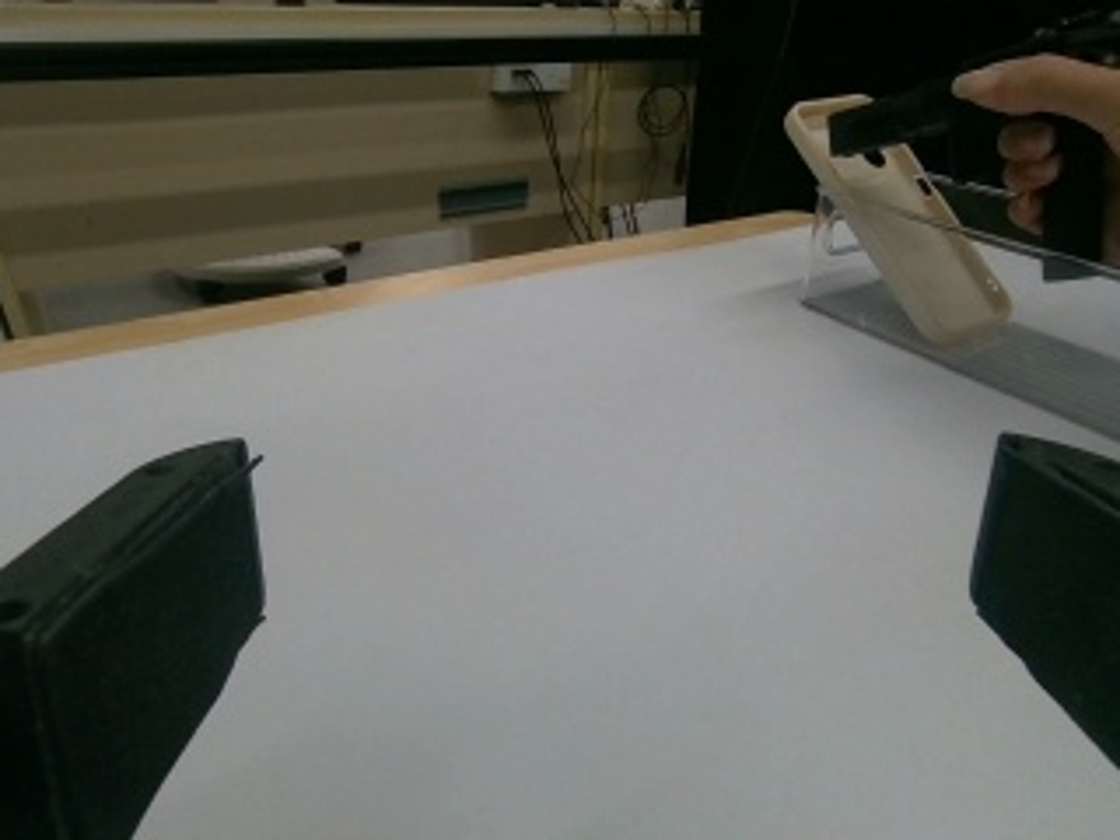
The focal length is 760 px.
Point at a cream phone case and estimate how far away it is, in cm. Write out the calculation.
Location: (946, 288)
Edges: (819, 98), (977, 334)
Size in pixels = √((977 - 819)² + (334 - 98)²) = 284 px
Actual size ≈ 17.0 cm
Distance = focal length · actual size / size in pixels = 760 · 17.0 / 284 = 45.5 cm
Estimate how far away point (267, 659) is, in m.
0.217
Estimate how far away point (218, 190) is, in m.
1.354
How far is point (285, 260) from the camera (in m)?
2.036
